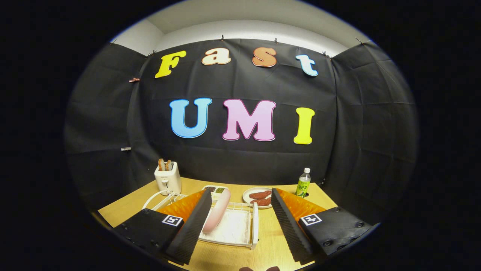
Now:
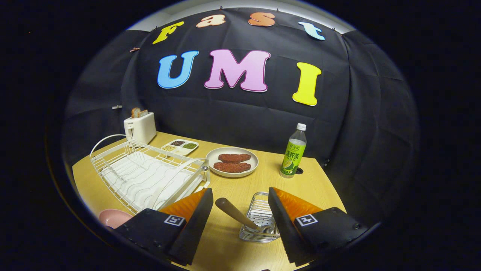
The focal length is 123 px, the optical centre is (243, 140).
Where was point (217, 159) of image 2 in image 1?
[249, 198]
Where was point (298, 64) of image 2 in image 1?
[297, 109]
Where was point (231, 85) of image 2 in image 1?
[246, 136]
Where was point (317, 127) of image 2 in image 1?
[313, 158]
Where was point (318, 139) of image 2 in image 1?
[314, 167]
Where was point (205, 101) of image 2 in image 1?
[224, 151]
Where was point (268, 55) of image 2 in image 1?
[274, 104]
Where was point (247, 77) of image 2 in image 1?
[259, 129]
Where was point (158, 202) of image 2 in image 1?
[236, 238]
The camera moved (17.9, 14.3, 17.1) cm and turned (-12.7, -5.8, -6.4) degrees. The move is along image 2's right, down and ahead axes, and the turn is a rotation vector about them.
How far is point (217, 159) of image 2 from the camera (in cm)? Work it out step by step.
In image 1: (249, 198)
Lens distortion: too large to triangulate
Depth by eye ≈ 49.0 cm
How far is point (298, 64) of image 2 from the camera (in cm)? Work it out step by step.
In image 1: (297, 109)
Lens distortion: too large to triangulate
Depth by eye ≈ 53.0 cm
